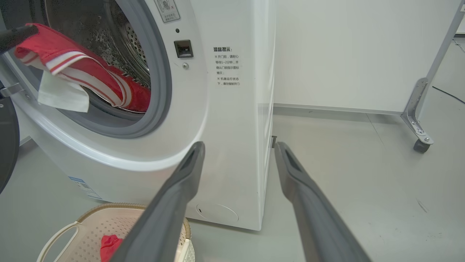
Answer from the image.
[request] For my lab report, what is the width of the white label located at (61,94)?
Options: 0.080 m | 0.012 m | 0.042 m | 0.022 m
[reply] 0.042 m
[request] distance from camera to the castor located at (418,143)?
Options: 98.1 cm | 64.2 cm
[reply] 64.2 cm
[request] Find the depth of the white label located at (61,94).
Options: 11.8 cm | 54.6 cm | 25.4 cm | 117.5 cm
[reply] 25.4 cm
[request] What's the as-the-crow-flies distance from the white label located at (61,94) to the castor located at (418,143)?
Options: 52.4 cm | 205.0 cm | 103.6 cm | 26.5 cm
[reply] 103.6 cm
